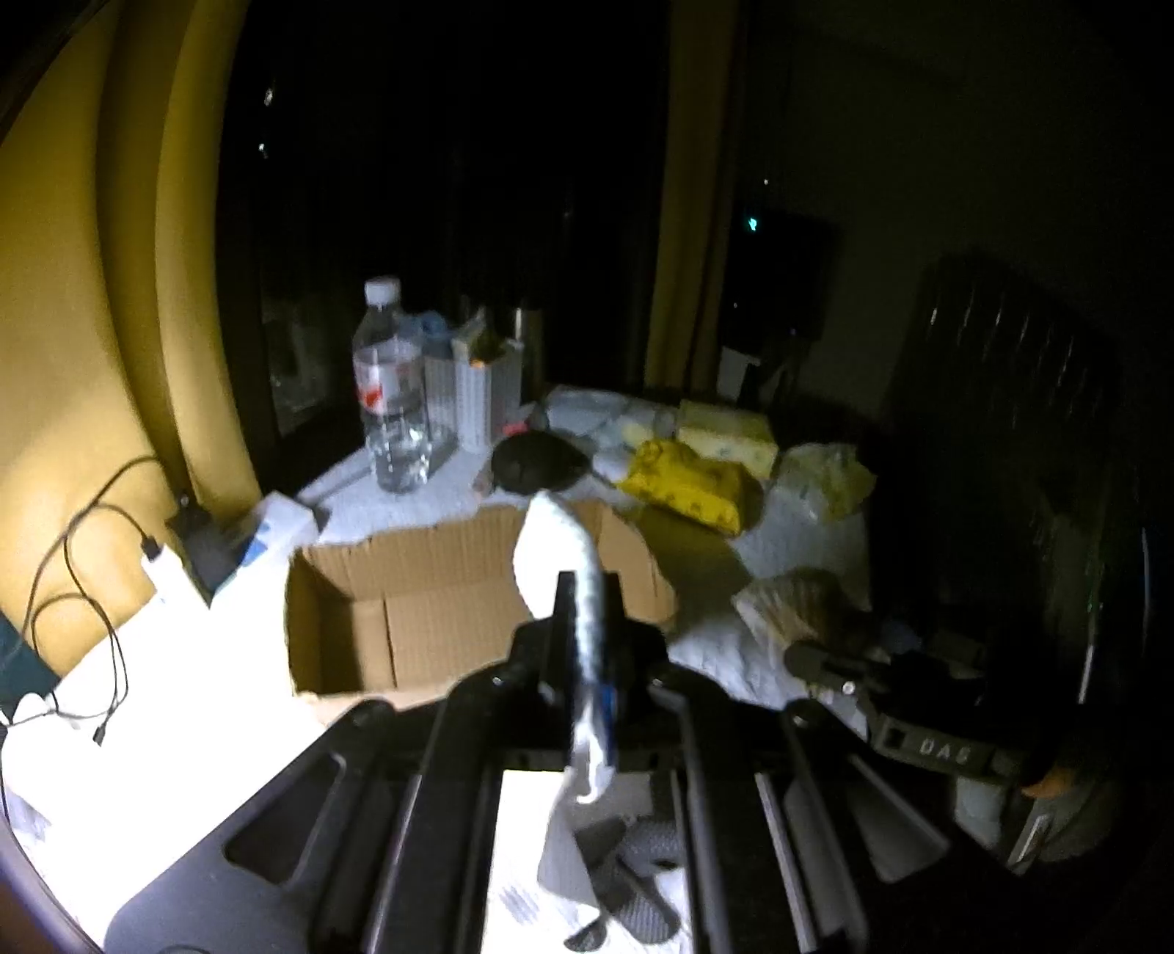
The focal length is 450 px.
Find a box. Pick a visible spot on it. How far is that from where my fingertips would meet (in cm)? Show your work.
Where the fingertips would meet: pixel (583, 590), depth ~ 13.1 cm
Box: pixel (715, 432), depth ~ 50.8 cm
Forward = object depth - fingertip depth = 50.8 - 13.1 = 37.7 cm
Right of the fingertips ~ 15.4 cm
Down from the fingertips ~ -8.2 cm
Distance = sqrt(forward**2 + right**2 + down**2) = sqrt(37.7**2 + 15.4**2 + (-8.2)**2) = 41.5 cm
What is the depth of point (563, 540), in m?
0.132
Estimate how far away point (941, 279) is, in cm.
146.5
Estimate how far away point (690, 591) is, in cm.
39.8
